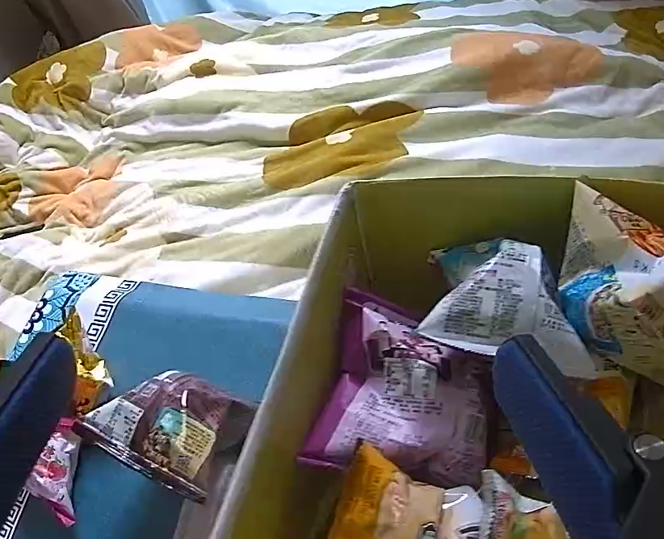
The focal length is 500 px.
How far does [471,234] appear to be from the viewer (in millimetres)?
347

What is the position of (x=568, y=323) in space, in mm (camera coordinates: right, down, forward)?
(140, 36, 270)

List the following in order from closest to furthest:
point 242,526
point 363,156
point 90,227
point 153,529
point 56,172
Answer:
1. point 242,526
2. point 153,529
3. point 363,156
4. point 90,227
5. point 56,172

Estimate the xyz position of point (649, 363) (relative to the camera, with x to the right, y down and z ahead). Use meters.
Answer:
(0.195, 0.064, 0.255)

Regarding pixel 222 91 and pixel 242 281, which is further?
pixel 222 91

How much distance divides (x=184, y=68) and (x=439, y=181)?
3.218ft

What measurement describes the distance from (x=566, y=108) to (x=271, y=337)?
65.5 cm

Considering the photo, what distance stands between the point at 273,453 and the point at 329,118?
73.5 centimetres

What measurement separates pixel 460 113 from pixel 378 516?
0.72 m

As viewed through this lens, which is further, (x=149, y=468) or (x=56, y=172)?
(x=56, y=172)

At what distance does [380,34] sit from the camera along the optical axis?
993 millimetres

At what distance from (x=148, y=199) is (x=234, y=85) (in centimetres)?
32.3

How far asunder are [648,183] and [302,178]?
59.8 centimetres

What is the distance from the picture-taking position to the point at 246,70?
105.4 cm

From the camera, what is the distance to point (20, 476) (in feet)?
0.26

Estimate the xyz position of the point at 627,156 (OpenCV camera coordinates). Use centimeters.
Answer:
(46.9, -15.7, 66.6)

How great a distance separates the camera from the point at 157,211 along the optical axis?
0.88m

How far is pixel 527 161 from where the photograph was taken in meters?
0.71

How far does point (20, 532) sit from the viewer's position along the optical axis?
1.163 feet

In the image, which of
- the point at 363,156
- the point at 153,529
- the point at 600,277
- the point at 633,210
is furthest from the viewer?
the point at 363,156

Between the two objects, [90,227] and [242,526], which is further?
[90,227]

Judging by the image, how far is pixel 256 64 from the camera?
1058 mm

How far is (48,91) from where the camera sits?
3.650 feet
